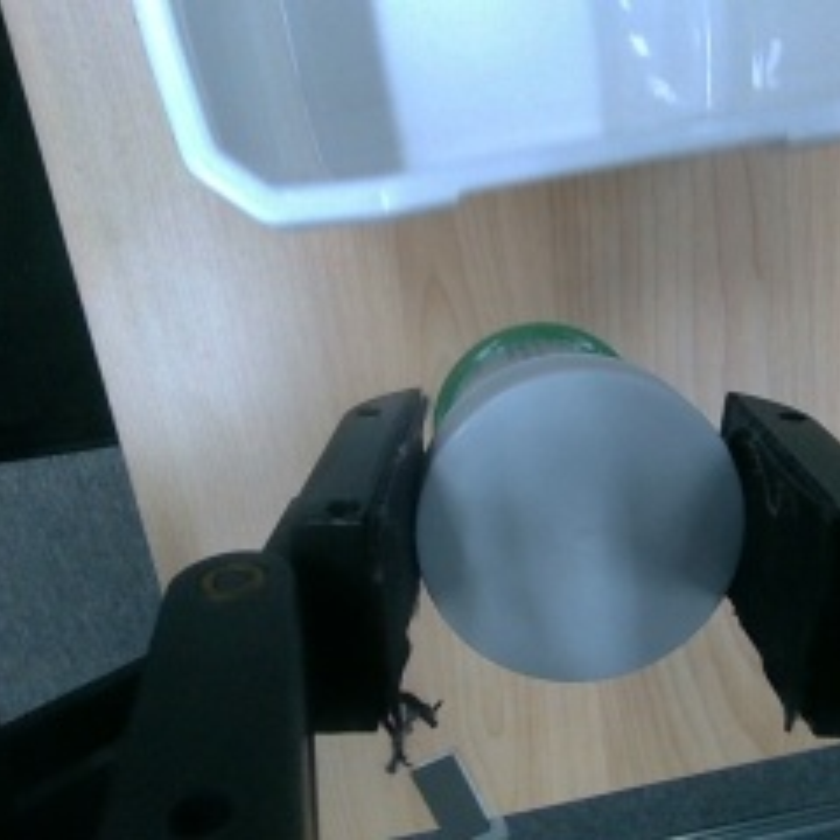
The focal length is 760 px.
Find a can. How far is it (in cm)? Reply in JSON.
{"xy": [572, 516], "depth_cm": 8.9}
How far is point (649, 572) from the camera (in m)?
0.090
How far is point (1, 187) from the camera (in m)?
0.294
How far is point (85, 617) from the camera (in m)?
0.898
